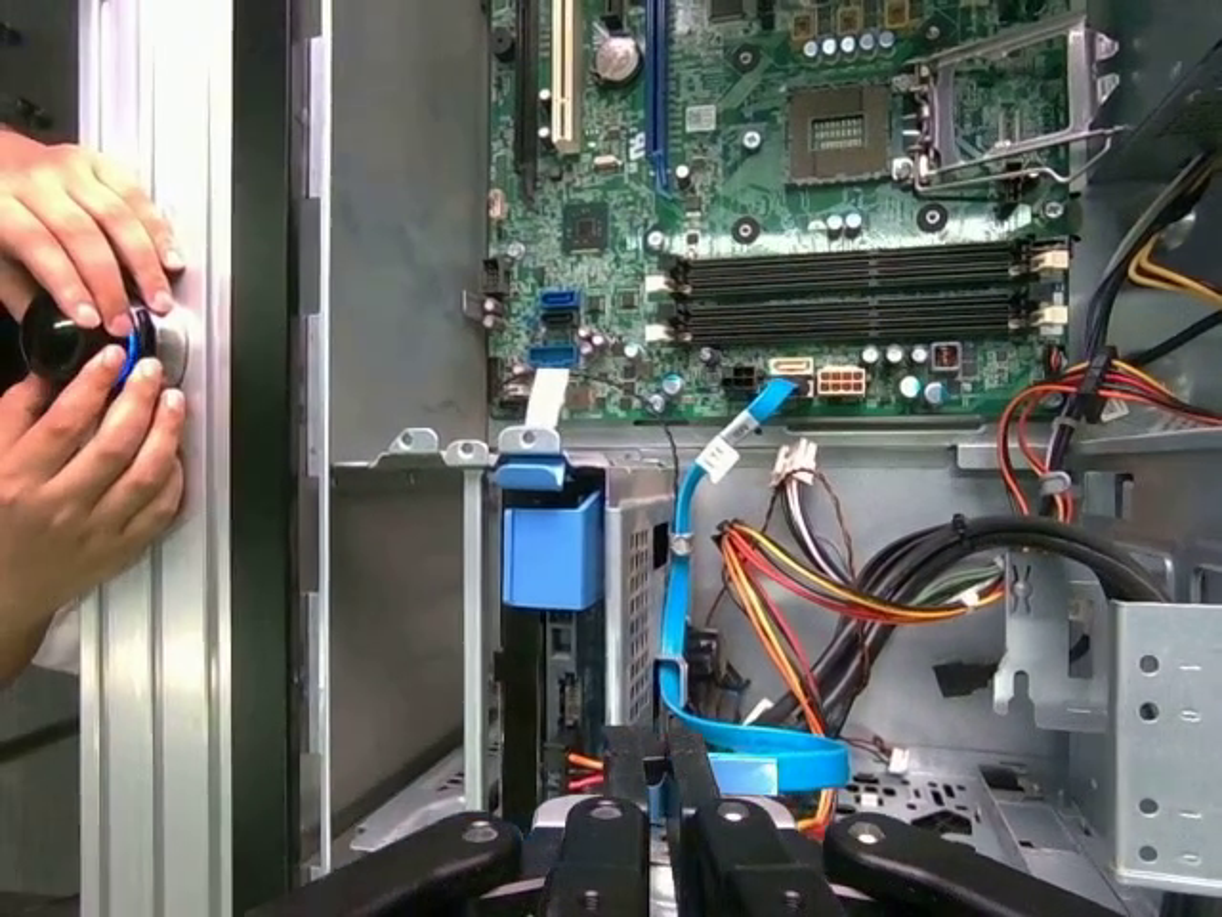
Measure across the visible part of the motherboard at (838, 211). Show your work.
Physical span ≈ 24.5 cm
Endpoints: (489, 211), (1075, 211)
Span in the image = 1075 - 489 = 586 px
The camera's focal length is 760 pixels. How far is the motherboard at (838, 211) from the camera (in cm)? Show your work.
Depth = focal length · physical span / span in the image = 760 · 24.5 / 586 = 31.8 cm
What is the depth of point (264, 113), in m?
0.203
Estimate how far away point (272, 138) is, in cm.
20.2
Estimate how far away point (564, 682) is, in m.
0.205
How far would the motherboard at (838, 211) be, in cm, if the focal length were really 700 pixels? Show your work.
Depth = focal length · physical span / span in the image = 700 · 24.5 / 586 = 29.3 cm
